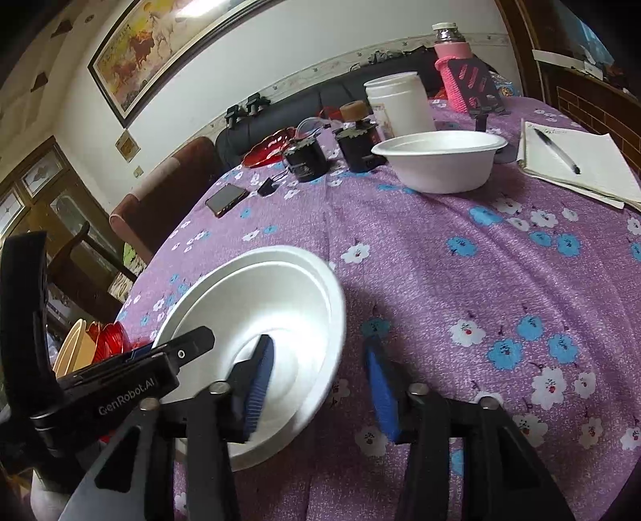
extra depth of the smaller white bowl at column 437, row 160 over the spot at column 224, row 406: 9 centimeters
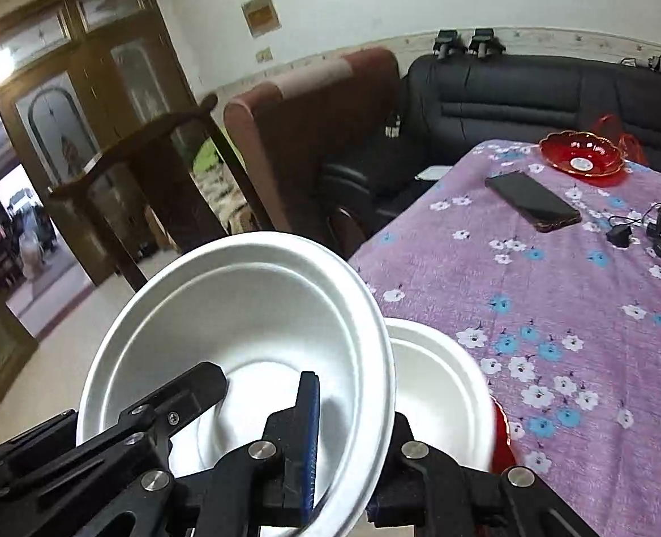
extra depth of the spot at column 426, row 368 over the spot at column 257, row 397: 3 centimeters
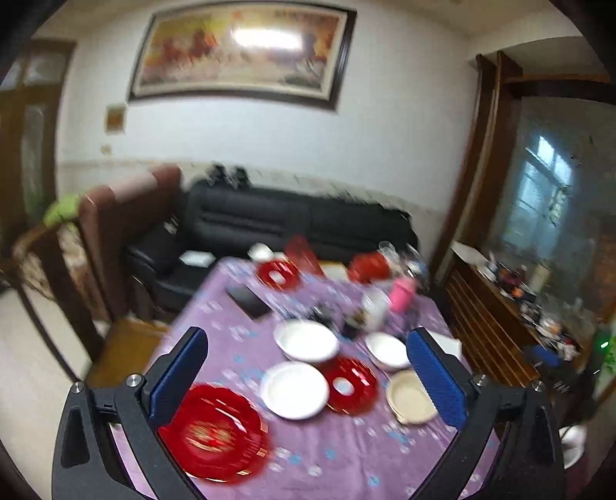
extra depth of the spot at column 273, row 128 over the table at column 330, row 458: 125 centimeters
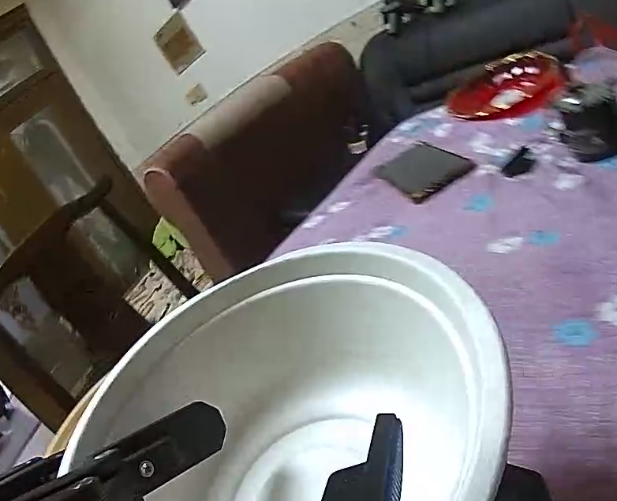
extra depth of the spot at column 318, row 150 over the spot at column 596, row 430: 157 centimeters
